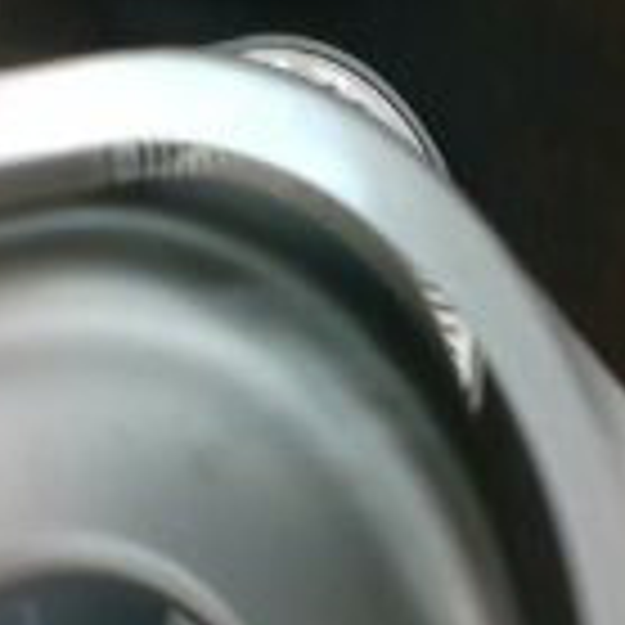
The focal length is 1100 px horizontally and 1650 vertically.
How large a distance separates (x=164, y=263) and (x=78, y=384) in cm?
1.2

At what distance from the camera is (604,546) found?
0.423 feet

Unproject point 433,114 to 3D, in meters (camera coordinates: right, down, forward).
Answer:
(0.045, -0.049, 0.412)

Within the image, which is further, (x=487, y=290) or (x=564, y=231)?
(x=564, y=231)

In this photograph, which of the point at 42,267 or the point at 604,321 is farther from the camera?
the point at 604,321

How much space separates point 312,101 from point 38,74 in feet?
0.11

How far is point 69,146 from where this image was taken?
0.13 metres

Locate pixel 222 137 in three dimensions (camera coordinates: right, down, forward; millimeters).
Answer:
(-10, -13, 126)

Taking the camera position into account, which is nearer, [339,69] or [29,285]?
[29,285]

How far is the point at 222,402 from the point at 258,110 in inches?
0.94

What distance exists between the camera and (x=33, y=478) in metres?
0.12

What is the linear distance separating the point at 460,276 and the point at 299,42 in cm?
27.8

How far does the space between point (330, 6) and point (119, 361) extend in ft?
1.01

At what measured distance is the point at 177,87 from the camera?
0.13 meters

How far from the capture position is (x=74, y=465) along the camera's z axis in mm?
115

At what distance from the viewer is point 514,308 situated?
0.13 m

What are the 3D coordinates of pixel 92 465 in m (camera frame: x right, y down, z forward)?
(-0.023, 0.011, 0.115)

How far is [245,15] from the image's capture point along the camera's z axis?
1.352 ft

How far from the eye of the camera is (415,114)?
16.23 inches

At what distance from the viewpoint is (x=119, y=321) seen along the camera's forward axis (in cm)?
11.5
